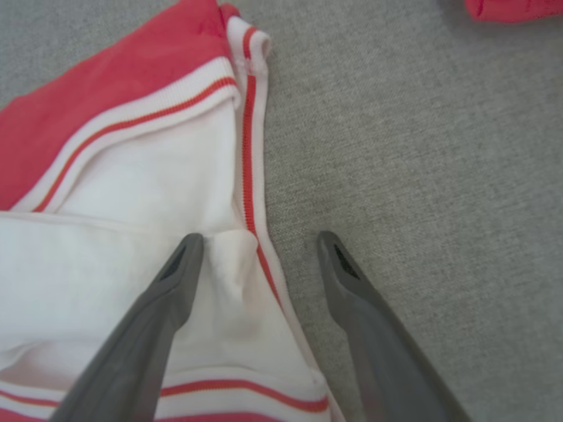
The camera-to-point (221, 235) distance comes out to 0.10 m.
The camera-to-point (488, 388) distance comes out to 0.09 m.
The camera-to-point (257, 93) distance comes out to 0.11 m.
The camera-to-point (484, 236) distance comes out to 0.10 m.
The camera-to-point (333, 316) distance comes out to 0.09 m.
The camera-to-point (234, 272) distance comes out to 0.09 m.
